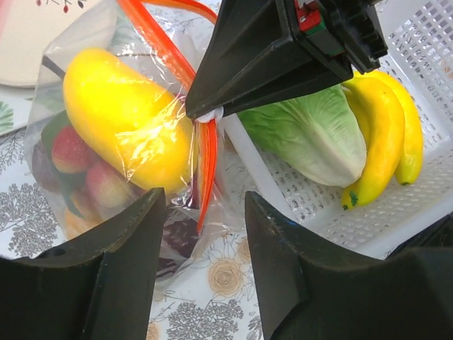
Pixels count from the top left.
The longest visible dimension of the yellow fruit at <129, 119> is 9.9 cm.
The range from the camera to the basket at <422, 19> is 41.2 cm.
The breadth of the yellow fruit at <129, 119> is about 5.7 cm.
